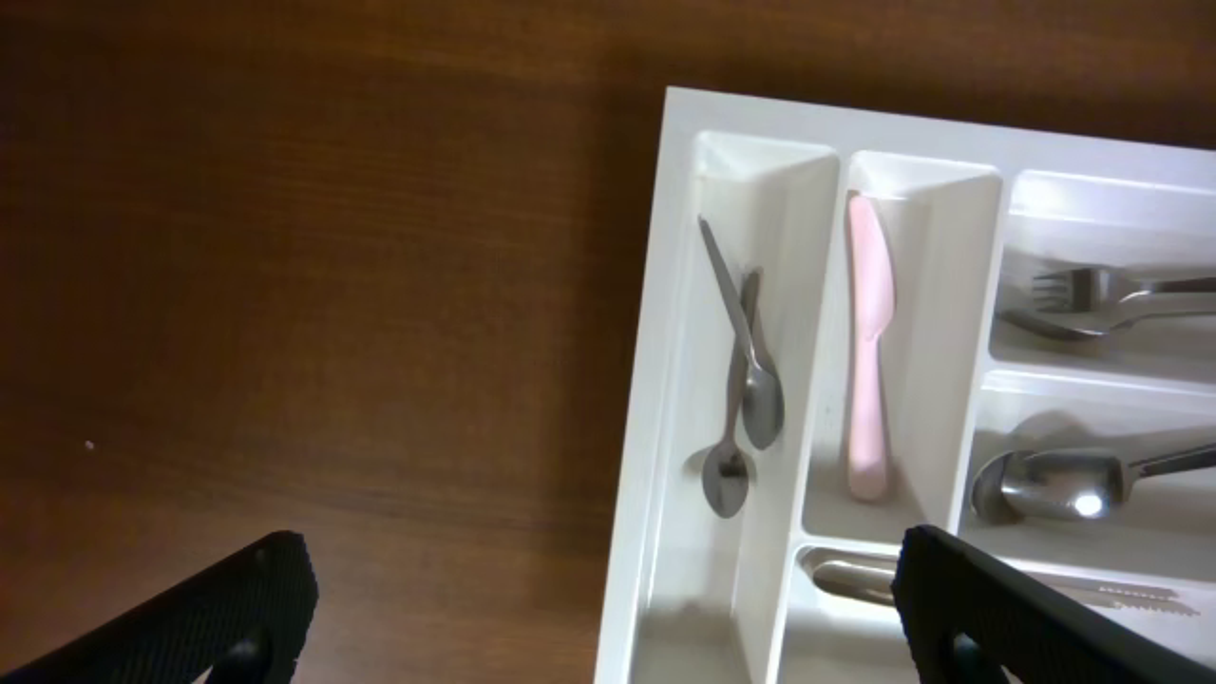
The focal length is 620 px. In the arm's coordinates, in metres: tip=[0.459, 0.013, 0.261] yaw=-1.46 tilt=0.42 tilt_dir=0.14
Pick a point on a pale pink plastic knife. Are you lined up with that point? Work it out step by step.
Pale pink plastic knife: pixel (871, 257)
Spot straight below the gripper: (613, 382)
Gap right in the image ≈ 0.146 m
Gap up in the image ≈ 0.074 m
Image right, in the arm's axes = (cos(yaw), sin(yaw)) = (cos(-1.46), sin(-1.46)) = (0.111, -0.994)
Image up, in the arm's axes = (-sin(yaw), cos(yaw)) = (0.994, 0.111)
Move = gap right * image right + gap up * image up = 0.146 * (0.111, -0.994) + 0.074 * (0.994, 0.111) = (0.090, -0.137) m
Goal = tip + move = (0.459, 0.013) + (0.090, -0.137) = (0.549, -0.124) m
Distance to move = sqrt(0.090^2 + (-0.137)^2) = 0.164 m
Lined up (within 0.02 m)? 0.164 >= 0.02, so no
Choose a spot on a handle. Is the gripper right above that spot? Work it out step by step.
Handle: pixel (867, 439)
Spot straight below the gripper: (613, 382)
Gap right in the image ≈ 0.147 m
Gap up in the image ≈ -0.031 m
Image right, in the arm's axes = (cos(yaw), sin(yaw)) = (cos(-1.46), sin(-1.46)) = (0.111, -0.994)
Image up, in the arm's axes = (-sin(yaw), cos(yaw)) = (0.994, 0.111)
Move = gap right * image right + gap up * image up = 0.147 * (0.111, -0.994) + (-0.031) * (0.994, 0.111) = (-0.014, -0.150) m
Goal = tip + move = (0.459, 0.013) + (-0.014, -0.150) = (0.445, -0.137) m
Distance to move = sqrt((-0.014)^2 + (-0.150)^2) = 0.151 m
Lined up (within 0.02 m)? 0.151 >= 0.02, so no
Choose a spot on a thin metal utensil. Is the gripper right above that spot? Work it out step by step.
Thin metal utensil: pixel (724, 468)
Spot straight below the gripper: (613, 382)
Gap right in the image ≈ 0.063 m
Gap up in the image ≈ -0.046 m
Image right, in the arm's axes = (cos(yaw), sin(yaw)) = (cos(-1.46), sin(-1.46)) = (0.111, -0.994)
Image up, in the arm's axes = (-sin(yaw), cos(yaw)) = (0.994, 0.111)
Move = gap right * image right + gap up * image up = 0.063 * (0.111, -0.994) + (-0.046) * (0.994, 0.111) = (-0.039, -0.068) m
Goal = tip + move = (0.459, 0.013) + (-0.039, -0.068) = (0.420, -0.055) m
Distance to move = sqrt((-0.039)^2 + (-0.068)^2) = 0.078 m
Lined up (within 0.02 m)? 0.078 >= 0.02, so no
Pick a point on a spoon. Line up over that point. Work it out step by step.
Spoon: pixel (1061, 483)
Spot straight below the gripper: (613, 382)
Gap right in the image ≈ 0.255 m
Gap up in the image ≈ -0.052 m
Image right, in the arm's axes = (cos(yaw), sin(yaw)) = (cos(-1.46), sin(-1.46)) = (0.111, -0.994)
Image up, in the arm's axes = (-sin(yaw), cos(yaw)) = (0.994, 0.111)
Move = gap right * image right + gap up * image up = 0.255 * (0.111, -0.994) + (-0.052) * (0.994, 0.111) = (-0.023, -0.259) m
Goal = tip + move = (0.459, 0.013) + (-0.023, -0.259) = (0.436, -0.246) m
Distance to move = sqrt((-0.023)^2 + (-0.259)^2) = 0.260 m
Lined up already (within 0.02 m)? 0.260 >= 0.02, so no
